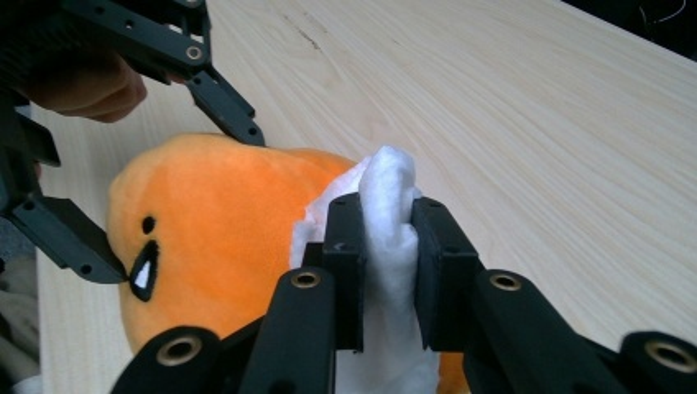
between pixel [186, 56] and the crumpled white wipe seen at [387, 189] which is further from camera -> Pixel [186, 56].
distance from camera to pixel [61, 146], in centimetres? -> 27.2 centimetres.
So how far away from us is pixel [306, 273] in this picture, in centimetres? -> 6.9 centimetres.
